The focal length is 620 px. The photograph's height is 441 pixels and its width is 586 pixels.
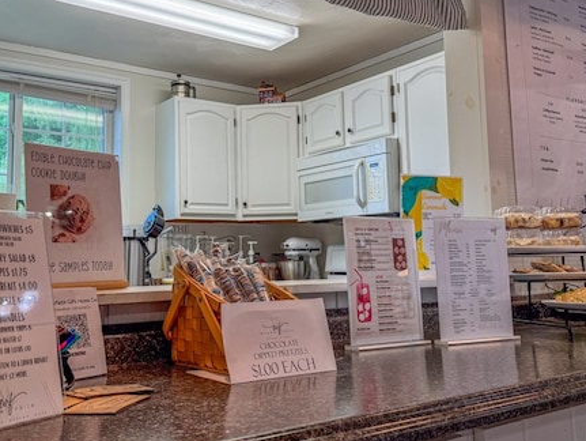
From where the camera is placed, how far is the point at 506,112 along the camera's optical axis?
7.37 ft

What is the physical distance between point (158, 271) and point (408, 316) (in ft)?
9.45

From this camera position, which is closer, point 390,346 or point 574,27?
point 390,346

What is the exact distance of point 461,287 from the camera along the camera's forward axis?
1.50 metres

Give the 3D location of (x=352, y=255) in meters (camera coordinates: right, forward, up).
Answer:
(0.13, 1.38, -0.07)

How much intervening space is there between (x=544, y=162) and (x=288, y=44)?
2.00m

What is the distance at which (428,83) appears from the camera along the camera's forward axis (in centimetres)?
352

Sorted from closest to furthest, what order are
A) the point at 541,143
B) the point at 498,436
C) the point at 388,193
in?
1. the point at 498,436
2. the point at 541,143
3. the point at 388,193

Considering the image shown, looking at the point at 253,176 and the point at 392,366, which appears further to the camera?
the point at 253,176

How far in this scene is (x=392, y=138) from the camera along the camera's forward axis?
3728mm

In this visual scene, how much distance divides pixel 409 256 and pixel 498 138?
3.04ft

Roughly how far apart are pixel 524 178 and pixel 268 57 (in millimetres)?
2313

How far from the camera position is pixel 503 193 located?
7.23 ft

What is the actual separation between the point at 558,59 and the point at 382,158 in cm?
130

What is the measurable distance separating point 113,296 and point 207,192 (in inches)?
120

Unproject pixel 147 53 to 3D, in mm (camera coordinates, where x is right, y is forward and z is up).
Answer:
(-945, 3958, 1082)

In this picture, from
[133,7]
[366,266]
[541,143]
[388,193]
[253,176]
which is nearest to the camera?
[366,266]

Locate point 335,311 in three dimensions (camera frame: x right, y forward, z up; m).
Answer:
(0.10, 1.56, -0.22)

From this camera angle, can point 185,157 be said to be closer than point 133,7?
No

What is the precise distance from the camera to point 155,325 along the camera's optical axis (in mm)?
1250

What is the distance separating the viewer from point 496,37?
89.3 inches

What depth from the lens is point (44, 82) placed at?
3.88 m

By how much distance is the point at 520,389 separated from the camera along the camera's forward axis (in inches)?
38.5
